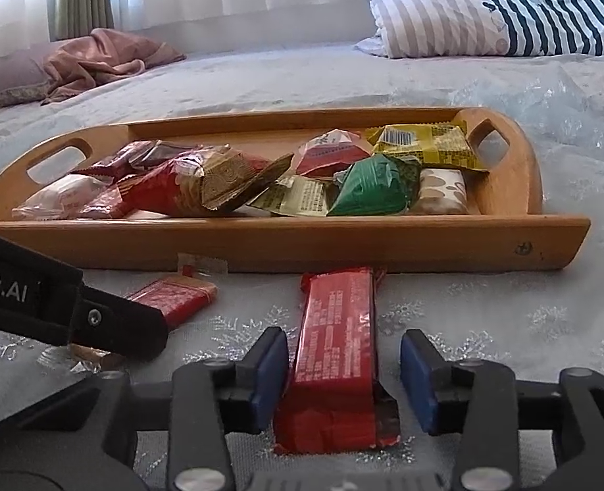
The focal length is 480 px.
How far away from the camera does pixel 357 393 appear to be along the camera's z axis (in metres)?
0.118

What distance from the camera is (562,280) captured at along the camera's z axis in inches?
7.45

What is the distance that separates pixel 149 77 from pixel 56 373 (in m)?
1.119

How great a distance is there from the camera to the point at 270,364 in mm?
110

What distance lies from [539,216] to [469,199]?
6.8 centimetres

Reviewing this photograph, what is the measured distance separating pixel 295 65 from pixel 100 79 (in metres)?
0.492

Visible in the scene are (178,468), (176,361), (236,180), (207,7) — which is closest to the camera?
(178,468)

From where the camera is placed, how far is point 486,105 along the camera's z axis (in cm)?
44.5

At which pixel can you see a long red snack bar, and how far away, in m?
[335,341], 0.134 m

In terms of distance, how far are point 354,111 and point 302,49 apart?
1070mm

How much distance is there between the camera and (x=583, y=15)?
3.566 feet

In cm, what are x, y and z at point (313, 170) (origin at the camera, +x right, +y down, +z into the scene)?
(0.7, -4.4, 28.7)

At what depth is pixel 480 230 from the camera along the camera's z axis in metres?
0.197

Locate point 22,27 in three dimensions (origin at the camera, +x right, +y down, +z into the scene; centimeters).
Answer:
(-89.4, -66.0, 125.0)

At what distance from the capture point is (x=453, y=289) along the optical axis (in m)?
0.196

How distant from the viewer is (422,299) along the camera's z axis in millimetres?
192

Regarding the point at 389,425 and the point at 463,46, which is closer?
the point at 389,425

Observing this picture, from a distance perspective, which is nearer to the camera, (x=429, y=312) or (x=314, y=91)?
(x=429, y=312)
